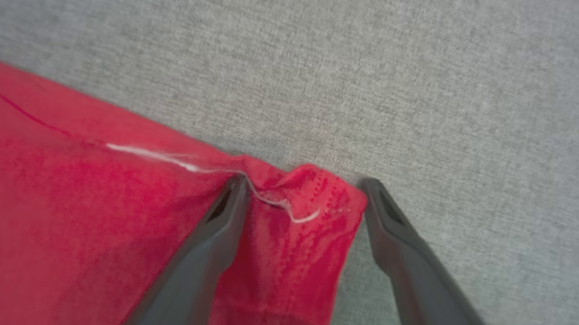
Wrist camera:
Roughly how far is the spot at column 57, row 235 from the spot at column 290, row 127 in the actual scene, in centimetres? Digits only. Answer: 8.0
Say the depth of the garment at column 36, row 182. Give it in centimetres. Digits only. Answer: 8.6
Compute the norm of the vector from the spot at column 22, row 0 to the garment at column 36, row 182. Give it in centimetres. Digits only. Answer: 5.9
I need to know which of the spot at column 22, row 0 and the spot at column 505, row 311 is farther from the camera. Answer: spot at column 505, row 311
